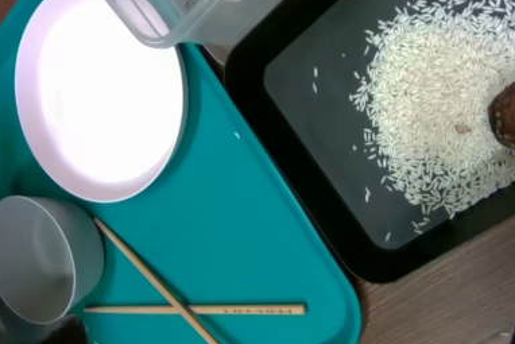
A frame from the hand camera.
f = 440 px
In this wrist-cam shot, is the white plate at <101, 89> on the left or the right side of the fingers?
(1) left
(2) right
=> 1
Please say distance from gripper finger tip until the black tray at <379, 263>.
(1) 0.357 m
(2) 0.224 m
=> 2
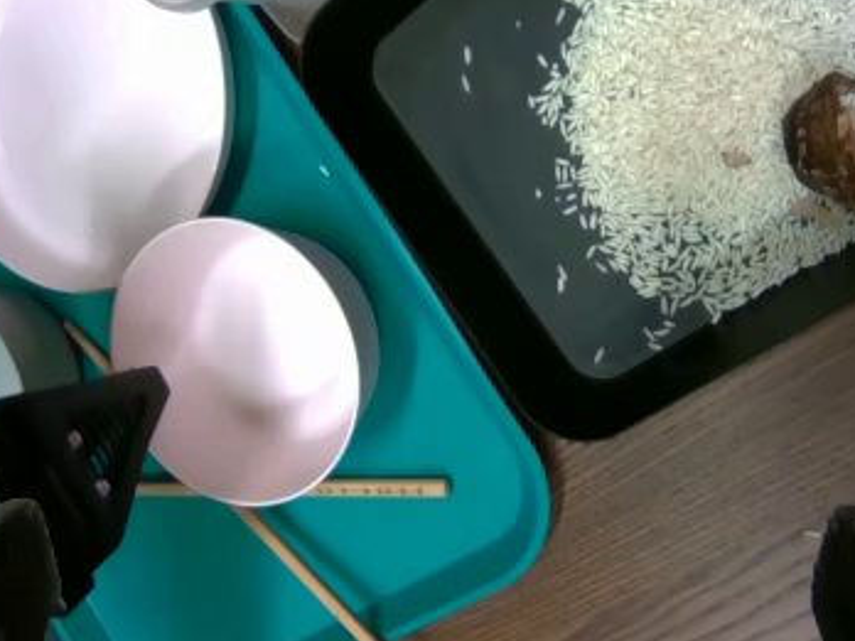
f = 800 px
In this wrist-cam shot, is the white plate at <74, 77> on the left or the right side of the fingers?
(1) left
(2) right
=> 1
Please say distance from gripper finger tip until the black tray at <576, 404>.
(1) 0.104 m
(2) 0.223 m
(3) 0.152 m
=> 2
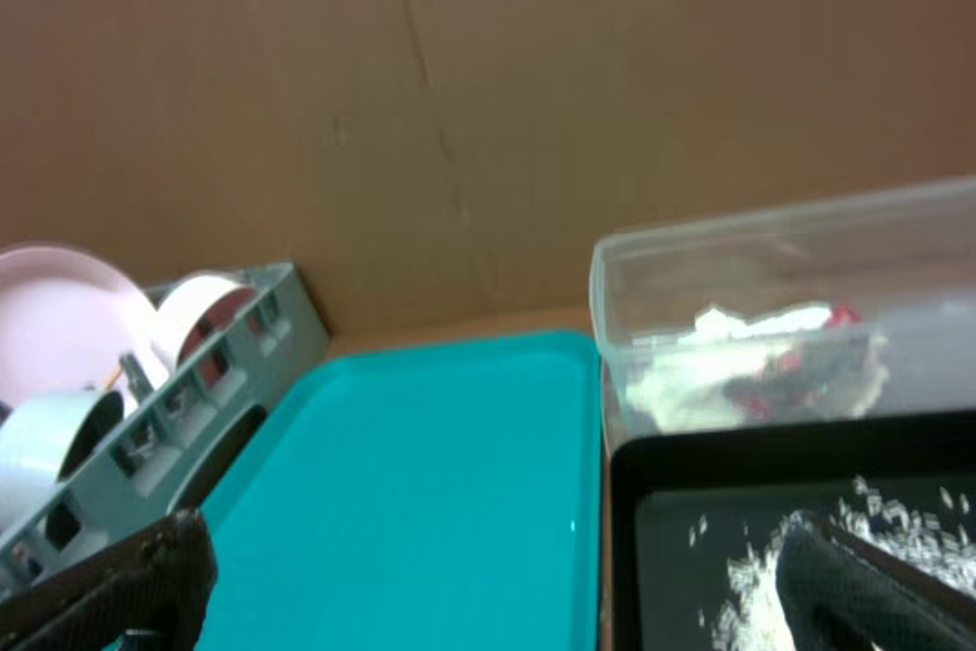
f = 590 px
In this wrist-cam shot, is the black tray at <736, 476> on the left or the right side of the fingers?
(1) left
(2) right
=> 2
